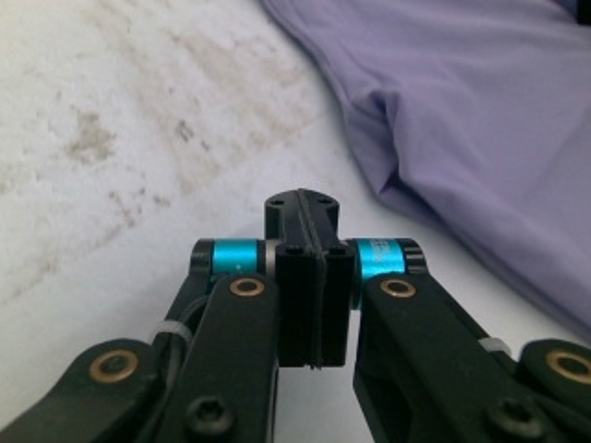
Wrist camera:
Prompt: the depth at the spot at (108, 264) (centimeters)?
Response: 11 centimeters.

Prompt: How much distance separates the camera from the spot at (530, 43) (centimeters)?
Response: 24 centimeters.

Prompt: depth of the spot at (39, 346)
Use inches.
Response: 4 inches.

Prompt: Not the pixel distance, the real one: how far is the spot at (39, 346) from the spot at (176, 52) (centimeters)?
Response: 12 centimeters.

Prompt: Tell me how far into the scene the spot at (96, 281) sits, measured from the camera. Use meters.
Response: 0.10 meters.

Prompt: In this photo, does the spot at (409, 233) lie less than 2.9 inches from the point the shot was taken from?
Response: No.

